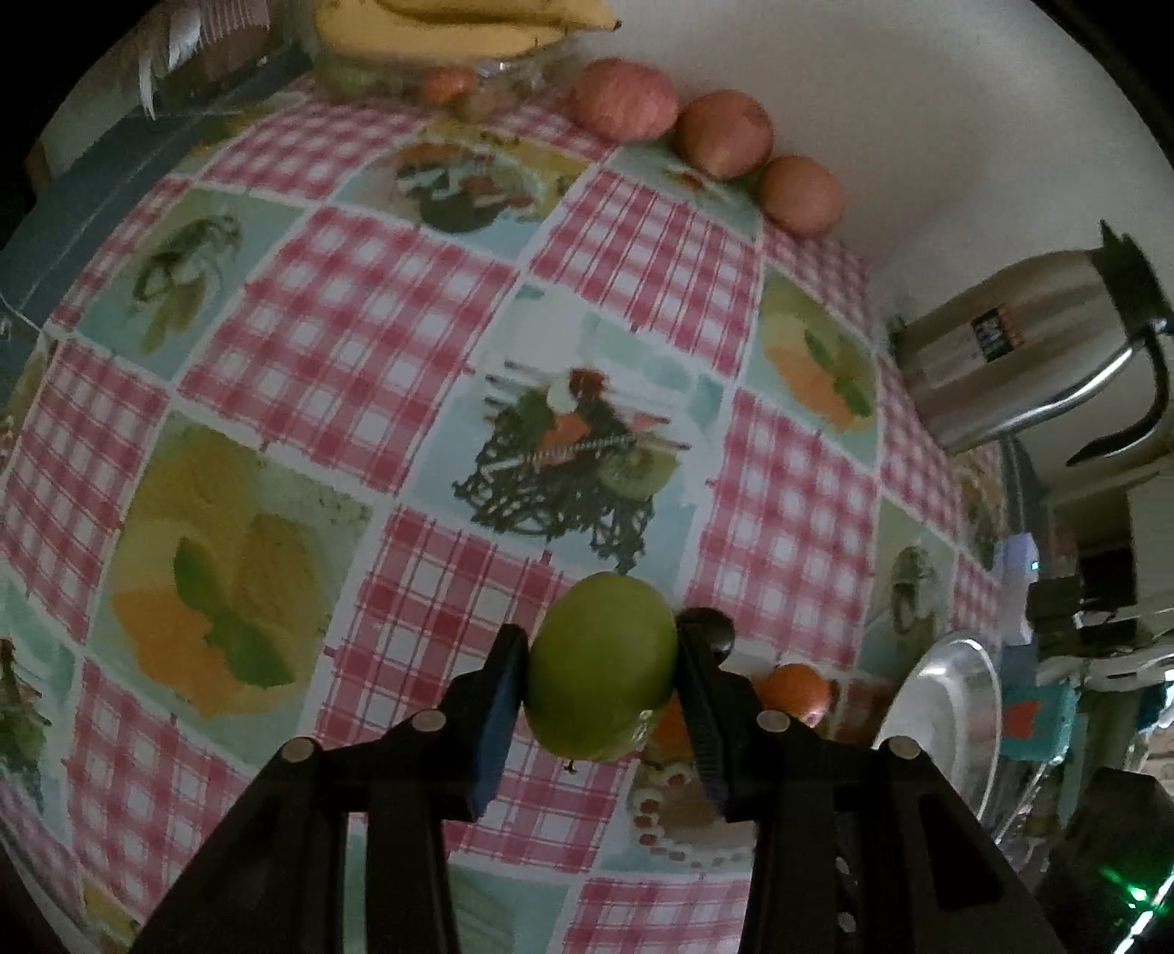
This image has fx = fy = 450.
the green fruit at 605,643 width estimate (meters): 0.035
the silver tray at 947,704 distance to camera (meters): 0.246
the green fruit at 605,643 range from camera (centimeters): 9.9
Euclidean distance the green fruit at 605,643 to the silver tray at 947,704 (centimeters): 32.8
